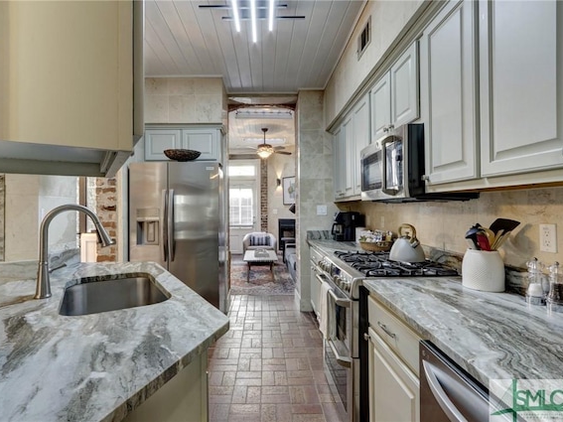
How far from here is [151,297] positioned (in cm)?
159

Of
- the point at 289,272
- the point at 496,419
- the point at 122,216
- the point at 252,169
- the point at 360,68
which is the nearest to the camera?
the point at 496,419

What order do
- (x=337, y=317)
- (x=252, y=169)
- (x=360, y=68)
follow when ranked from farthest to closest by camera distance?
1. (x=252, y=169)
2. (x=360, y=68)
3. (x=337, y=317)

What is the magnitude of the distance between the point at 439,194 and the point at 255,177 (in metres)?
7.52

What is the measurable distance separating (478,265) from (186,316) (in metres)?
1.30

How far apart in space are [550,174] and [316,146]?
2.94 metres

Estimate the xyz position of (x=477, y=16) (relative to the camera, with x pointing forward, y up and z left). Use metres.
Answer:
(1.21, 0.79, -0.79)

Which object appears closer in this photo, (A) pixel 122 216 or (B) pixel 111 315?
(B) pixel 111 315

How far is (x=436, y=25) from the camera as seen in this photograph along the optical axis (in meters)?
1.48

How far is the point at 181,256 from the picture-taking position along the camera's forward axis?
3.07 metres

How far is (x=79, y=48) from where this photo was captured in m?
0.63

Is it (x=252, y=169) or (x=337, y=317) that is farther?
(x=252, y=169)

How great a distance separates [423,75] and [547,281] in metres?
1.13

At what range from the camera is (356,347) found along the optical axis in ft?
5.28

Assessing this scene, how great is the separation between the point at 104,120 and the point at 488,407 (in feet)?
3.75

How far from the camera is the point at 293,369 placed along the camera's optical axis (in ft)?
7.72

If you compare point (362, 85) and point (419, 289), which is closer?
point (419, 289)

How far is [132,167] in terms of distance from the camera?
3.09m

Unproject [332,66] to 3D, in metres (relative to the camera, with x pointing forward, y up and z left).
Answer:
(3.21, 1.59, -0.55)

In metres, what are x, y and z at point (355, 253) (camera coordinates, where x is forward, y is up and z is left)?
(2.41, -0.35, -0.61)

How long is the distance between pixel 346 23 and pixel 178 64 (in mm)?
1798

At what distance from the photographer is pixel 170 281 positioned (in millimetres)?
1475

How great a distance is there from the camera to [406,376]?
115cm
